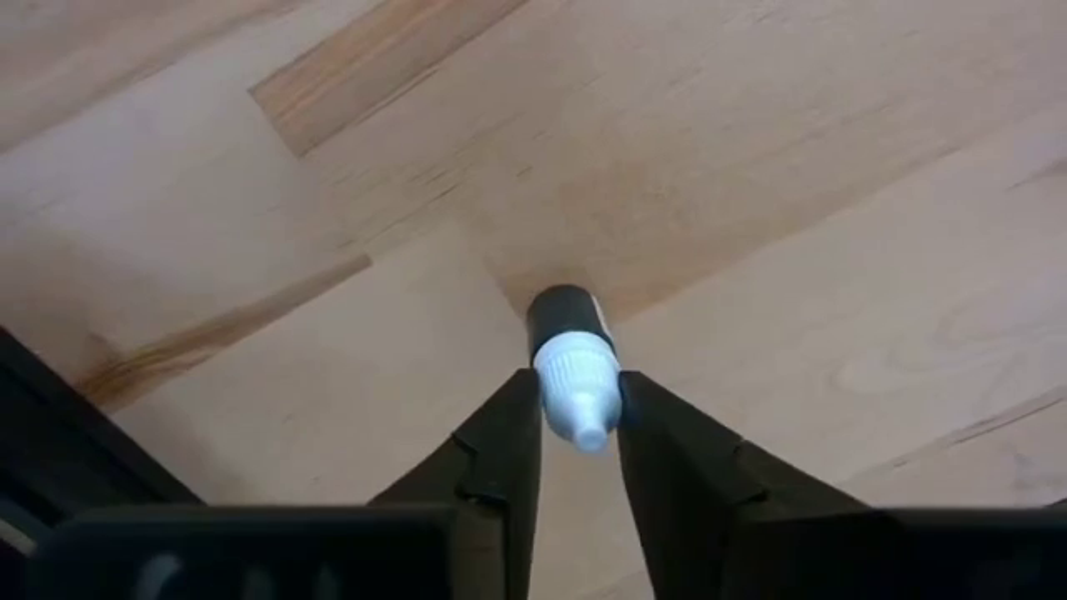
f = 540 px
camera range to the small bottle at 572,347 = 4 inches
